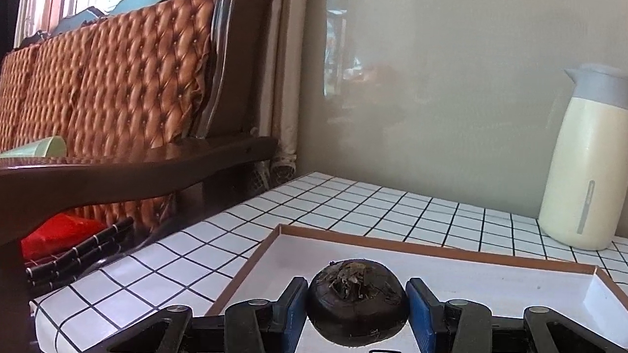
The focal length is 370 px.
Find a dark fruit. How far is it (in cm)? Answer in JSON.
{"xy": [356, 303], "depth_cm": 12.1}
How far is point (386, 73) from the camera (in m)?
0.66
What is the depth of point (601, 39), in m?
0.49
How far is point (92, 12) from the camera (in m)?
0.78
